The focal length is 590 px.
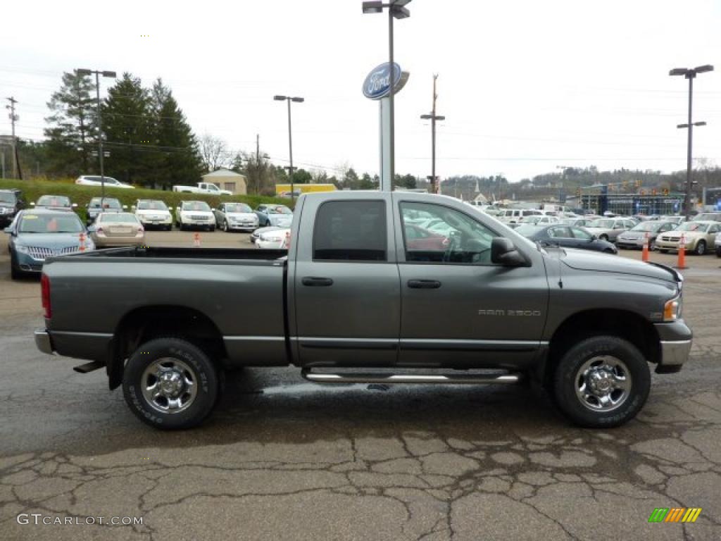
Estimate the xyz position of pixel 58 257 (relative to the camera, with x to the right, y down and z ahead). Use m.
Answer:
(-2.39, -0.10, 4.67)

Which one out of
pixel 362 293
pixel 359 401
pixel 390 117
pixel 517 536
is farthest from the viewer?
pixel 390 117

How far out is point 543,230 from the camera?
19.9 m

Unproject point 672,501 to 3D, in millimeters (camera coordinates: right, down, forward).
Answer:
(1858, 1376, 3523)

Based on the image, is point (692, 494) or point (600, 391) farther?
point (600, 391)

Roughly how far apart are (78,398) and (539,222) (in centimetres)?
3358

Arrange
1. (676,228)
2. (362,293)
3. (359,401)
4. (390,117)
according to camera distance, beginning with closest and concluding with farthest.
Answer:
(362,293) → (359,401) → (390,117) → (676,228)

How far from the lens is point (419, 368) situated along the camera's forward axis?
477 cm

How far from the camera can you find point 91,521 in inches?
131

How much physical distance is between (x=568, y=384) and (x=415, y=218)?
1752 millimetres

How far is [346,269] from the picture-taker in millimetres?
4508

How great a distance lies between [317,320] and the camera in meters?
4.52

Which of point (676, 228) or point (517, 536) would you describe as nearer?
point (517, 536)

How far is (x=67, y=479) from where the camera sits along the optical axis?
3.85 m

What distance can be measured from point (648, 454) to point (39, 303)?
10.5 metres

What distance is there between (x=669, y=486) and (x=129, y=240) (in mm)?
17742

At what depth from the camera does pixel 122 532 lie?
10.5ft

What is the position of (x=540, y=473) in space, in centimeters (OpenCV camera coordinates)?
(119, 134, 393)

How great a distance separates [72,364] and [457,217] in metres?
4.73

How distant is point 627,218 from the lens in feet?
115

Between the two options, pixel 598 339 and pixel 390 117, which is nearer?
pixel 598 339

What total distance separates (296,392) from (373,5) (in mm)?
13751

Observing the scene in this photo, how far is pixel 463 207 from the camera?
468cm
